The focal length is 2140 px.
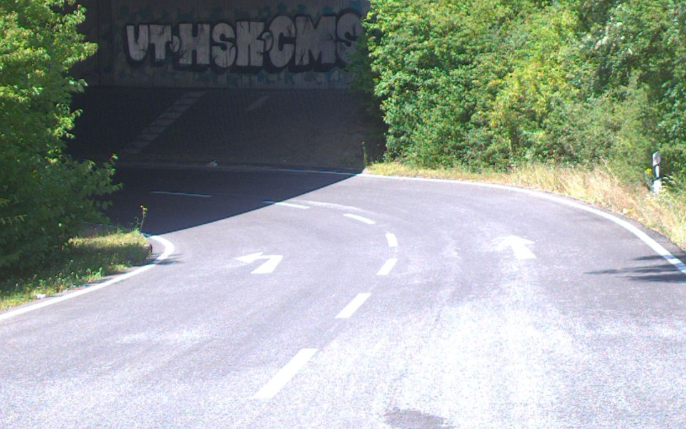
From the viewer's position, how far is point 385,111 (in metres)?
55.6

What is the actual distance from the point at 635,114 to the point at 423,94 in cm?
1105

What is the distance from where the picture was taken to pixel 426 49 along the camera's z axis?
51.5 m

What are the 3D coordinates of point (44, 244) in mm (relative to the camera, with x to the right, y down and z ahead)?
(-3917, 394, 28234)

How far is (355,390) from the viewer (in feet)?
43.5

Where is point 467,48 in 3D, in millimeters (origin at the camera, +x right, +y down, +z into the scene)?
(2879, -3806, 49418)

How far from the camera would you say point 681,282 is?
21.1 metres

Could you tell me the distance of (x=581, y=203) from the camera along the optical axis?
37158 mm

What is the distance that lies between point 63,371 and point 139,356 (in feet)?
2.94

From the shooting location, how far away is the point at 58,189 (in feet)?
94.4

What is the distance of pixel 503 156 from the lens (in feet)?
158

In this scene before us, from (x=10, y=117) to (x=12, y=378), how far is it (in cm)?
1212

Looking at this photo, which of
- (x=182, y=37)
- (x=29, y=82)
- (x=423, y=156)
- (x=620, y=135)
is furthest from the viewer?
(x=182, y=37)

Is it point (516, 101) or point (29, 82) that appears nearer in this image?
point (29, 82)

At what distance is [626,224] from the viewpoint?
31925 millimetres

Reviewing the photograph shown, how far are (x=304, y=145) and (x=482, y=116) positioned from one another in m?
7.63

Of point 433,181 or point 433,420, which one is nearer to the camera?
point 433,420

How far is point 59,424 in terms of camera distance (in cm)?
1202

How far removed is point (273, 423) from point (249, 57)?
51.0 metres

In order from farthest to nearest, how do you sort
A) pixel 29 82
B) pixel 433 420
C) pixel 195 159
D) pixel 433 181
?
pixel 195 159, pixel 433 181, pixel 29 82, pixel 433 420

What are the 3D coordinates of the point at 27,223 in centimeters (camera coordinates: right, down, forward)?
(-417, 12, 2844)

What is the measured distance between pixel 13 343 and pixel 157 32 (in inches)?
1889

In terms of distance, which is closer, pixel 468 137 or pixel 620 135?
pixel 620 135
